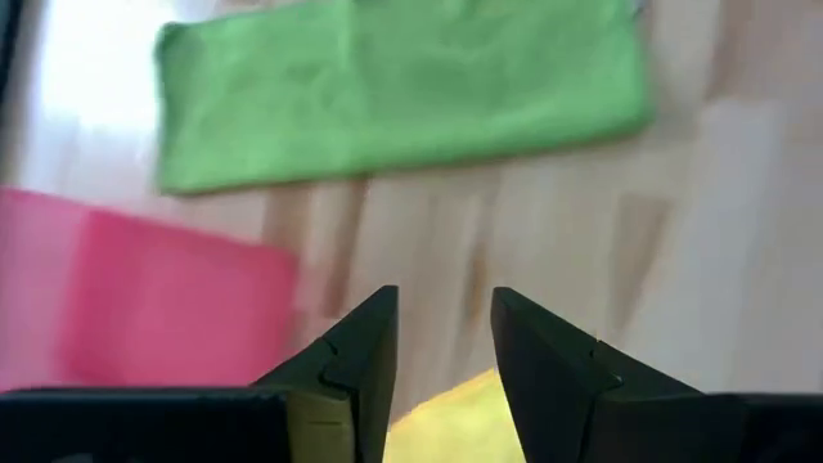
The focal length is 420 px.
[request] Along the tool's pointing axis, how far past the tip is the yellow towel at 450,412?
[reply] about 147mm
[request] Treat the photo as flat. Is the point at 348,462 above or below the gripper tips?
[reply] below
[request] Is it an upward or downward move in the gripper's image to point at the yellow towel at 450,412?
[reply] down
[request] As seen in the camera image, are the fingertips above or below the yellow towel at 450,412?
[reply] above
